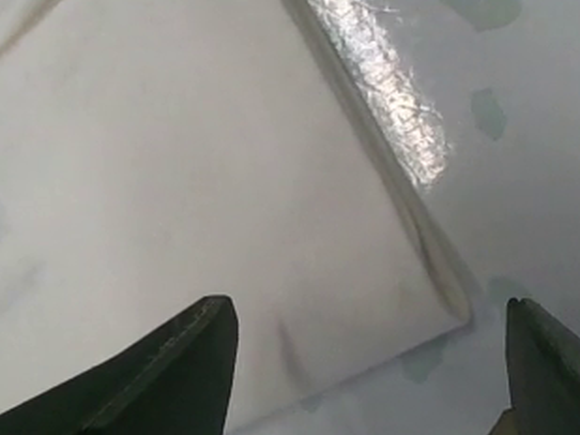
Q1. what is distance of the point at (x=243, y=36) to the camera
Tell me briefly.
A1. Roughly 18.3 cm.

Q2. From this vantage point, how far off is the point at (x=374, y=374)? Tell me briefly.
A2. 18.0 cm.

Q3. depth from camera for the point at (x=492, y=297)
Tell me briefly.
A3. Looks like 16.5 cm.

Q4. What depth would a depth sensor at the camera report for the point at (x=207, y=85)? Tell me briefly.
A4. Approximately 18.8 cm.

